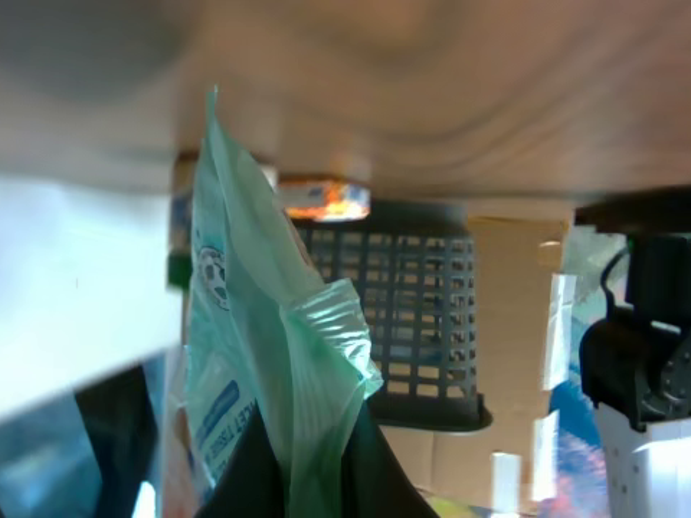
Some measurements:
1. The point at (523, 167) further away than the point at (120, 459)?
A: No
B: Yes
A
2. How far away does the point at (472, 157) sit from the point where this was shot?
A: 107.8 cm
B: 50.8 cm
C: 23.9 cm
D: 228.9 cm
C
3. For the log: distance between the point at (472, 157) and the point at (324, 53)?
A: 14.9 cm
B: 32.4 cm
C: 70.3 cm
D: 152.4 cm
A
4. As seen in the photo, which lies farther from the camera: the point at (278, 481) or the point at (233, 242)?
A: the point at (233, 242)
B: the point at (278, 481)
A
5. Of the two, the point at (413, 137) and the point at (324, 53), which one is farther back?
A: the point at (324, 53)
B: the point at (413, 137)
B
